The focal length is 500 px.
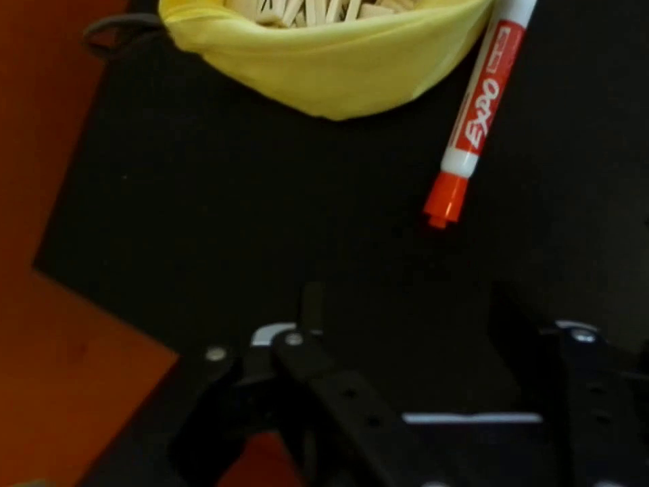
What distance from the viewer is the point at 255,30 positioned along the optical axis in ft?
0.742

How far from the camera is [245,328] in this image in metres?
0.312

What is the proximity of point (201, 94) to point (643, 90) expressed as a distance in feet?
0.783

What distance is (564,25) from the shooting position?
253 millimetres

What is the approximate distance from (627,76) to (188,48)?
21.7cm

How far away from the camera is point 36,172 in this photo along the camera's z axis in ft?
1.547

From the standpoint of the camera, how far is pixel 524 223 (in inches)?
10.51

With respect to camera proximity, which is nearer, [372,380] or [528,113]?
[528,113]

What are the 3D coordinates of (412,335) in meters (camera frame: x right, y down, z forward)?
(0.051, 0.054, 0.287)

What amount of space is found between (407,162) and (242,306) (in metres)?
0.134

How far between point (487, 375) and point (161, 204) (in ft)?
0.728

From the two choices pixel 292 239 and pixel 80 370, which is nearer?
pixel 292 239

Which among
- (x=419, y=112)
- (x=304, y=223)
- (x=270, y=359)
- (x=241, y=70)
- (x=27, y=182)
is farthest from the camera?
(x=27, y=182)

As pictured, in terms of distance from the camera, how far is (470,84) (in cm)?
25.9

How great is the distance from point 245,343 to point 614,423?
0.819 ft

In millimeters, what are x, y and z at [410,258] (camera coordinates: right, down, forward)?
(49, 9, 283)

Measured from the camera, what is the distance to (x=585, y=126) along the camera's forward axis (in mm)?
255

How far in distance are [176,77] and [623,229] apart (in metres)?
0.265

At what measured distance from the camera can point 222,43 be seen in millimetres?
231

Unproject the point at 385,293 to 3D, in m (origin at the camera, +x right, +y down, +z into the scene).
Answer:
(0.035, 0.029, 0.288)

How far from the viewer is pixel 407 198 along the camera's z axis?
11.01 inches

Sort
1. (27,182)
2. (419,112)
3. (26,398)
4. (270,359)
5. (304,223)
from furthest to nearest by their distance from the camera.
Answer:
1. (26,398)
2. (27,182)
3. (304,223)
4. (419,112)
5. (270,359)

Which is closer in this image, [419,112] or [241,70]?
[241,70]
